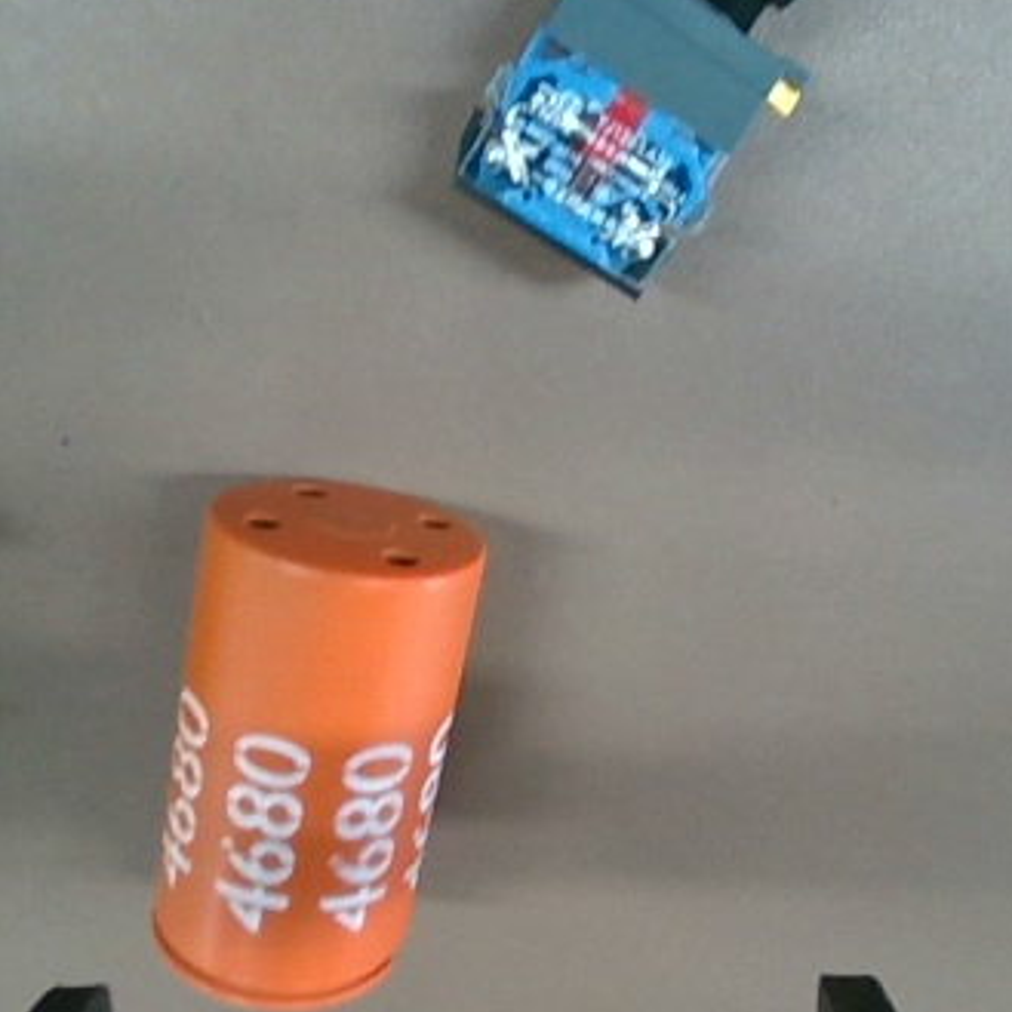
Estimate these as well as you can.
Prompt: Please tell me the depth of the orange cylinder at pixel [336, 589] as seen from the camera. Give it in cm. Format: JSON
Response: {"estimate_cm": 17.7}

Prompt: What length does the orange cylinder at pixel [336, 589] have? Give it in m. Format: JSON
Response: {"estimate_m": 0.089}

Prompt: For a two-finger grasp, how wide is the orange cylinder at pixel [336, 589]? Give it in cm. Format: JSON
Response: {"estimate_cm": 4.4}

